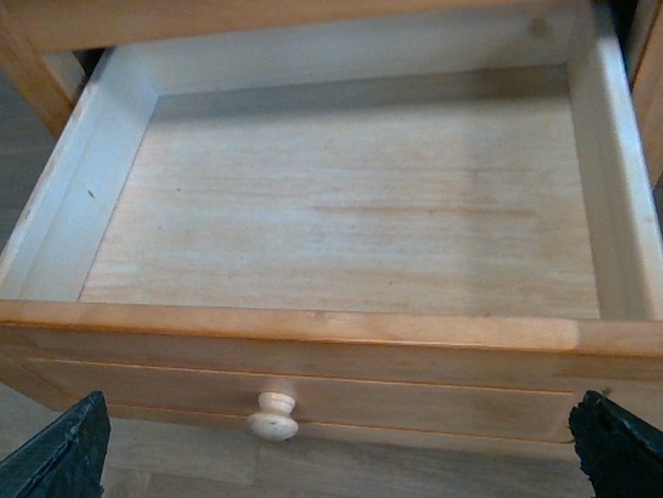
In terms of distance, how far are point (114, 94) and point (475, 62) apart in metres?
0.275

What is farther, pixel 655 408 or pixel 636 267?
pixel 636 267

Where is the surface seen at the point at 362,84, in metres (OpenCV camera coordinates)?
(0.024, -0.129, 0.458)

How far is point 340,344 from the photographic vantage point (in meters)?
0.224

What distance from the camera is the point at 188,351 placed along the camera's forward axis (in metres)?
0.252

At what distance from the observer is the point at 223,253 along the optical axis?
15.41 inches

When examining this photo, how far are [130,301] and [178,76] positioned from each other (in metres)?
0.209

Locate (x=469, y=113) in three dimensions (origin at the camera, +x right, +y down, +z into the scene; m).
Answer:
(0.099, -0.097, 0.422)

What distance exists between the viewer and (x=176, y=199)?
1.405 feet

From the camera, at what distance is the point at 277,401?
278 millimetres

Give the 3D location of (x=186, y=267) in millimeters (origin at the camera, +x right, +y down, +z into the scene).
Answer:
(-102, 13, 390)

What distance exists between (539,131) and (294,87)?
193mm

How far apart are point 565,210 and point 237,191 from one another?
0.730 ft

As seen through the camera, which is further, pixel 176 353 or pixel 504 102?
pixel 504 102

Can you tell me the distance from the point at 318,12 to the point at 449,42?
0.137 meters

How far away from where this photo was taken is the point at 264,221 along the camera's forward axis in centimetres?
40.1

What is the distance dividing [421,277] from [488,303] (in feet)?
0.139

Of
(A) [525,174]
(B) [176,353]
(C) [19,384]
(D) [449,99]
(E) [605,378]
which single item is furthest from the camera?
(D) [449,99]

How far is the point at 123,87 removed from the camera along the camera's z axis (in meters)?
0.446

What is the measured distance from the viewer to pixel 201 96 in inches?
19.21

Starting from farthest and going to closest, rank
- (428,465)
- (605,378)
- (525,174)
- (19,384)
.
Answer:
1. (428,465)
2. (525,174)
3. (19,384)
4. (605,378)

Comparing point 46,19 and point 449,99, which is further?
point 449,99

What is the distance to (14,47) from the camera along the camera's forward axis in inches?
14.57
